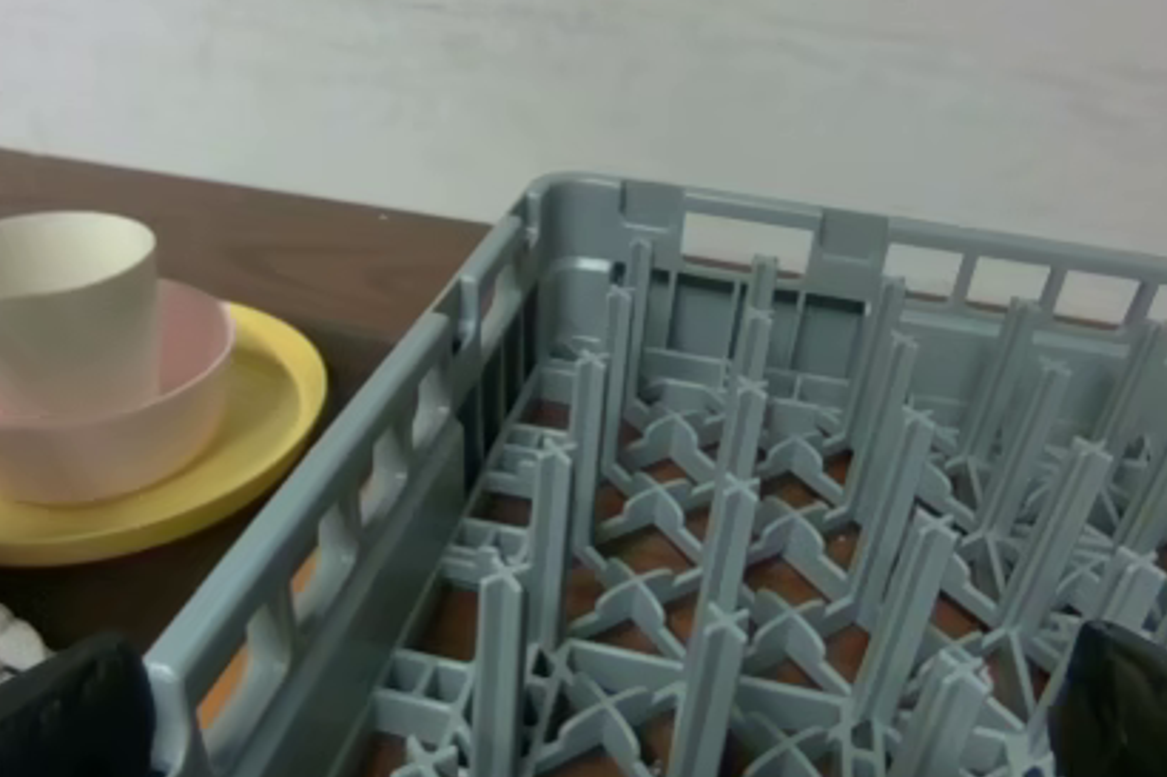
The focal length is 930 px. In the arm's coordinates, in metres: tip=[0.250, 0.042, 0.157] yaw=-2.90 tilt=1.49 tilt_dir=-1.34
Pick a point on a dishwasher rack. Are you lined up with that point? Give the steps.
Dishwasher rack: at (880, 519)
Going straight down, the gripper lands: below the picture
Error right in the picture ≈ 0.105 m
Error up in the picture ≈ 0.184 m
Picture right, in the arm's axes = (cos(yaw), sin(yaw)) = (cos(-2.90), sin(-2.90)) = (-0.971, -0.239)
Picture up, in the arm's axes = (-sin(yaw), cos(yaw)) = (0.239, -0.971)
Move = error right * picture right + error up * picture up = 0.105 * (-0.971, -0.239) + 0.184 * (0.239, -0.971) = (-0.058, -0.204) m
Goal = tip + move = (0.250, 0.042) + (-0.058, -0.204) = (0.192, -0.162) m
Distance to move = sqrt((-0.058)^2 + (-0.204)^2) = 0.212 m
Lined up (within 0.02 m)? 0.212 >= 0.02, so no
